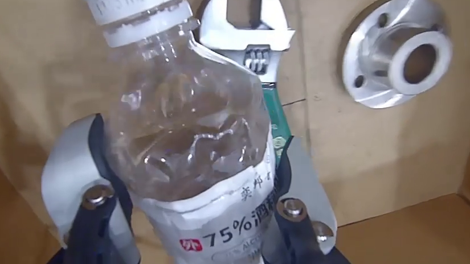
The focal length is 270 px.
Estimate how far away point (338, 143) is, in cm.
16.8
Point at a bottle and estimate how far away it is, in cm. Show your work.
Location: (188, 126)
Opposite edges: (107, 144), (269, 121)
Size in pixels = √((269 − 107)² + (144 − 121)²) = 164 px
Real size ≈ 5.6 cm
Distance from the camera = focal length × real size ÷ size in pixels = 270 × 5.6 ÷ 164 = 9.2 cm
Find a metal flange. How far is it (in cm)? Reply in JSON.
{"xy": [398, 53], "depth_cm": 11.8}
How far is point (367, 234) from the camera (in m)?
0.193
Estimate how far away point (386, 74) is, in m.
0.126
